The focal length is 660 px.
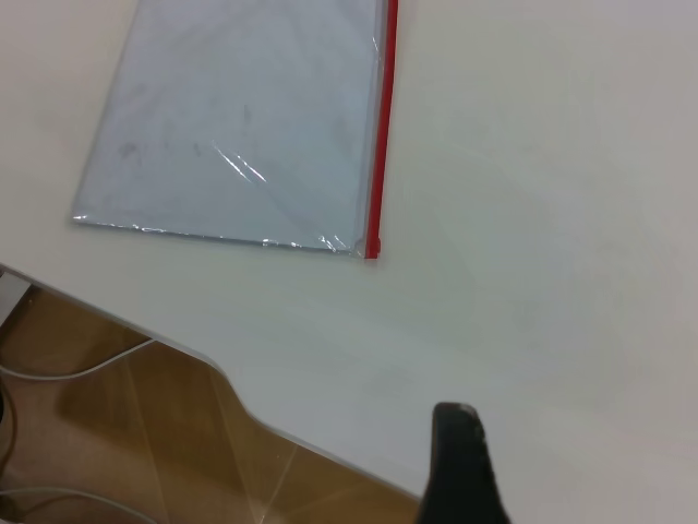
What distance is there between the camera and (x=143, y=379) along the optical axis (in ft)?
3.921

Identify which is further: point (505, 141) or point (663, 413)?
point (505, 141)

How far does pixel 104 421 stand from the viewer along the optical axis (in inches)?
45.79

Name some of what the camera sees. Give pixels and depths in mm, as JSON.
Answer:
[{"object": "zipper", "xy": [381, 131], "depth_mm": 545}, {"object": "wooden floor", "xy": [132, 438], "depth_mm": 1152}, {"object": "bag", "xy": [252, 121], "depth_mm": 548}]

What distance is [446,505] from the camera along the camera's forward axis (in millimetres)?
91

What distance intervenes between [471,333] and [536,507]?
0.121 m

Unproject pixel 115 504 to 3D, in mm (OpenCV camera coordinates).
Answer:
(-377, 393, 1107)

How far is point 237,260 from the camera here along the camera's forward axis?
497mm

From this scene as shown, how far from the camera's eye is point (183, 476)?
112.6 cm

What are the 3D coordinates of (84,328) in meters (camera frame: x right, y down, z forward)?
(-0.476, 0.111, 1.231)

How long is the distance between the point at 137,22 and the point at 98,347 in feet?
2.526

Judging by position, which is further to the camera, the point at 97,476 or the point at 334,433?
the point at 97,476

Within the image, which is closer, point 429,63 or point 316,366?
point 316,366

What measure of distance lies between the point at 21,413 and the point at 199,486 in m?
0.343

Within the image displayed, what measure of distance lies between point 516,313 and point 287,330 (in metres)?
0.167

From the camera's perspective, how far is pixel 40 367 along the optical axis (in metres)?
1.200

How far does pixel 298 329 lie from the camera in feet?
1.560

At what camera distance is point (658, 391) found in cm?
46.5
